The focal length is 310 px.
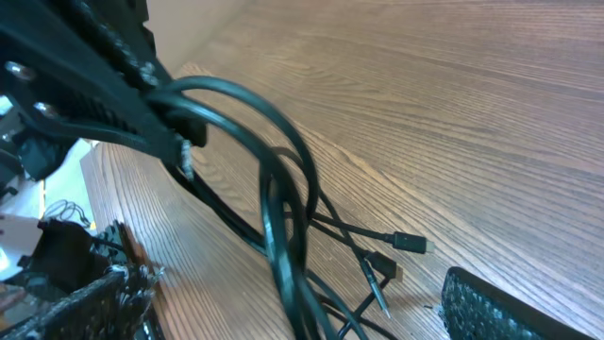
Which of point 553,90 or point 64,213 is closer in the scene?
point 553,90

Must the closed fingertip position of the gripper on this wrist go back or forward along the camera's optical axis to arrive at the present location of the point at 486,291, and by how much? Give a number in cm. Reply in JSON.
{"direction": "back", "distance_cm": 1.9}

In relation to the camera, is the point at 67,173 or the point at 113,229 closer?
the point at 113,229

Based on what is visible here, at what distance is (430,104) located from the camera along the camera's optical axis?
44.4cm

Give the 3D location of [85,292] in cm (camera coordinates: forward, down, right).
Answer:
(7.1, 2.9, -5.0)

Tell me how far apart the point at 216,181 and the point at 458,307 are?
0.503 metres

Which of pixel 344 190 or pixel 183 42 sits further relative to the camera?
pixel 183 42

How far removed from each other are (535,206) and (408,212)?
0.127 metres

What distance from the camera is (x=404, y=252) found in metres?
0.344

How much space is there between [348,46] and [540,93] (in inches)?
13.55

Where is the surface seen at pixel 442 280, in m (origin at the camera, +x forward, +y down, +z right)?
(0.312, 0.115, 0.146)

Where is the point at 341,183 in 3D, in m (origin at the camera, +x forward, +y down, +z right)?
(0.433, 0.021, 0.059)

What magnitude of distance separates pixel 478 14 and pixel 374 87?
0.696 ft

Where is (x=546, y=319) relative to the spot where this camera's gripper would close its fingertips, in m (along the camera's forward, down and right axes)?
(-0.031, -0.003, 0.052)

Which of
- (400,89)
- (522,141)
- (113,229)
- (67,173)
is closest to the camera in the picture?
(522,141)

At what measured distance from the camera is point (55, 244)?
37.5 cm

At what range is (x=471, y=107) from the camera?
1.354ft

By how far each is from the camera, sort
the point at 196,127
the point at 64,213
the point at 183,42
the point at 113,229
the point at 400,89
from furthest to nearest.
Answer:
1. the point at 64,213
2. the point at 183,42
3. the point at 113,229
4. the point at 400,89
5. the point at 196,127

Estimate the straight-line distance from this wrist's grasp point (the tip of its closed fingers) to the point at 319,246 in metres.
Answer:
0.306

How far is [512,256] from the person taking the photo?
0.977ft

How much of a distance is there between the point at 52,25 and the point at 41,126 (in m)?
0.055

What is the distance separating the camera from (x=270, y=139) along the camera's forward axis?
1.815ft

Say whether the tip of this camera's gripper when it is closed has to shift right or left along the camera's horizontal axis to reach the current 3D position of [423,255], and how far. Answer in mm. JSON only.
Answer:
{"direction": "right", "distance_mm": 136}

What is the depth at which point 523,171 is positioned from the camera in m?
0.338

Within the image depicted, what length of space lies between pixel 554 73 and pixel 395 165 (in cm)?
23.1

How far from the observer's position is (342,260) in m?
0.369

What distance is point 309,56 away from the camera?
656 millimetres
